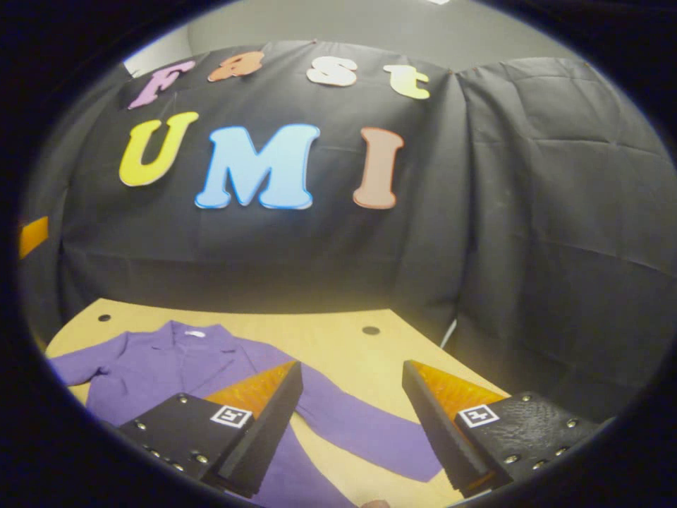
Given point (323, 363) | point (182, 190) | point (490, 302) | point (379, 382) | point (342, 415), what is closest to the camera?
point (342, 415)

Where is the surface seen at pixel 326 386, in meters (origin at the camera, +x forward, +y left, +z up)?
(0.353, 0.027, -0.277)

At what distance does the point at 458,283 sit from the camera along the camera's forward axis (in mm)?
766

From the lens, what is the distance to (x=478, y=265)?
27.33 inches

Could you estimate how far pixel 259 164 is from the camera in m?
0.588

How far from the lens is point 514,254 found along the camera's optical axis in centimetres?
56.4

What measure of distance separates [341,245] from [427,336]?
54.6 centimetres

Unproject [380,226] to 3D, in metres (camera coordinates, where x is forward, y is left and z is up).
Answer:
(0.725, -0.136, 0.104)

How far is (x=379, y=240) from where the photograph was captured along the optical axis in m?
0.733

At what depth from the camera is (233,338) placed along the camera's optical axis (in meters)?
0.494

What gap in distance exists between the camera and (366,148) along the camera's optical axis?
656mm

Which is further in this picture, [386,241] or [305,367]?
[386,241]

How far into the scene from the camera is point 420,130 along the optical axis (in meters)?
0.696

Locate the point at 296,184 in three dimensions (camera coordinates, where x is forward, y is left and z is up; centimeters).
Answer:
(61.2, 12.3, 22.5)

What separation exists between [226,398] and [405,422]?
1.078 ft

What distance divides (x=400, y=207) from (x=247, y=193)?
490 millimetres

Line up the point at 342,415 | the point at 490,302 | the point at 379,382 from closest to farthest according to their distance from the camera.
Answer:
the point at 342,415, the point at 379,382, the point at 490,302

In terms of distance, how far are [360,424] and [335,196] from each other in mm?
641

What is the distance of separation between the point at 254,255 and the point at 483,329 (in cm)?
82.0

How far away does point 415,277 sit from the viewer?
77.1 cm

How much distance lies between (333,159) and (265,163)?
0.204m

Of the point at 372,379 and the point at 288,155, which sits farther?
the point at 288,155

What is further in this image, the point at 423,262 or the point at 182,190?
the point at 423,262
